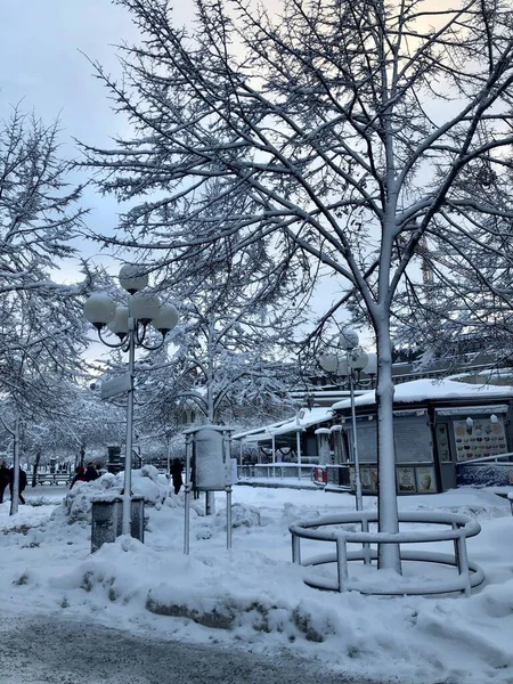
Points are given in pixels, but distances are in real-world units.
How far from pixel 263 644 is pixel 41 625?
2.30 meters

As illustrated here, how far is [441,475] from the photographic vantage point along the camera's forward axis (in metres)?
20.3

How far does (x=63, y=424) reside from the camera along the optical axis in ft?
58.9

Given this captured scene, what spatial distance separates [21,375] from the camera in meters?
12.3

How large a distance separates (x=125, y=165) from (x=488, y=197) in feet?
17.4

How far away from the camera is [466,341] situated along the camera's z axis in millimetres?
11789

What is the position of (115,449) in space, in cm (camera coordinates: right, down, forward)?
(-399, 306, 1579)

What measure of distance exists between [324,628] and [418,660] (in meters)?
0.84

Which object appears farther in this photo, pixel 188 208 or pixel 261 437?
pixel 261 437

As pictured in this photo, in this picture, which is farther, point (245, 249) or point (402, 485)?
point (402, 485)

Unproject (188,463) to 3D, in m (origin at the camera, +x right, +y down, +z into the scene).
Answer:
(-1.01, 1.81, 8.32)

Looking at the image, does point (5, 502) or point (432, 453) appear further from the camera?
point (5, 502)

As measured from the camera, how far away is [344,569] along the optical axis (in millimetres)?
5523

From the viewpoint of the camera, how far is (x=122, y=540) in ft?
24.0

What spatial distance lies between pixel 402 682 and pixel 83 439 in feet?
118

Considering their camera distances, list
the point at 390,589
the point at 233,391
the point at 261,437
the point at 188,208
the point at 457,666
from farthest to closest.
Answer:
the point at 261,437
the point at 233,391
the point at 188,208
the point at 390,589
the point at 457,666

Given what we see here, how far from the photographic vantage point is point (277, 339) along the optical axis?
18062 mm

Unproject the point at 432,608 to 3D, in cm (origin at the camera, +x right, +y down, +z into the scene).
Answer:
(152, 230, 481)

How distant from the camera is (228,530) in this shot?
8.18 m

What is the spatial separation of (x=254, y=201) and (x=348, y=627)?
17.9 feet

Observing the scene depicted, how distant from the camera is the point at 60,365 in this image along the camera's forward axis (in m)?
12.8

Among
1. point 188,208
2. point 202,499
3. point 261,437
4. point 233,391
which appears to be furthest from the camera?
point 261,437

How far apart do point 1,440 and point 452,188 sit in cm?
3517
